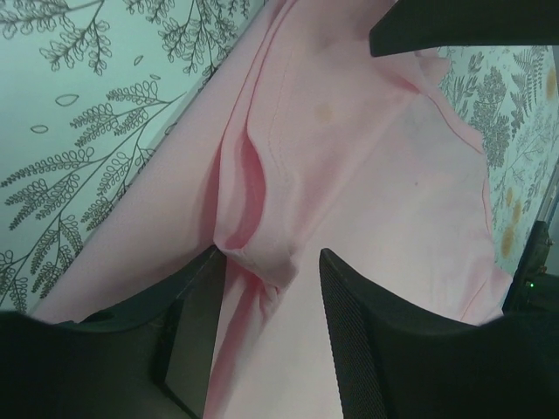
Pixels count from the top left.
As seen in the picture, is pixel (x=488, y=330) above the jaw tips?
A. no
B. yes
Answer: A. no
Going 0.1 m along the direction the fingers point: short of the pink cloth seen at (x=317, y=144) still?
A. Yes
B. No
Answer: B. No
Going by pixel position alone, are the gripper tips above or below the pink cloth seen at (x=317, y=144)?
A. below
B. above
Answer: A. below
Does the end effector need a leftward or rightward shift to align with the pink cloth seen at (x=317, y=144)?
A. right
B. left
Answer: A. right
